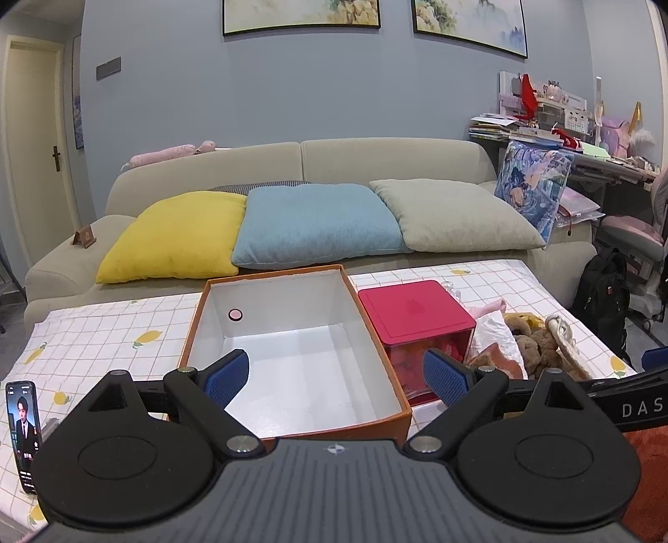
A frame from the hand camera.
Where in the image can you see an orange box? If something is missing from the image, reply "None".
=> (301, 368)
